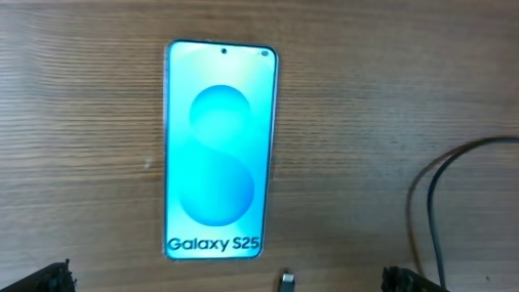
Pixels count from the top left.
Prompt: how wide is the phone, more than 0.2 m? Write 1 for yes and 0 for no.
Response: 0

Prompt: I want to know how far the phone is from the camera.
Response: 0.209 m.

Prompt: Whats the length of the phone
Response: 0.144 m.

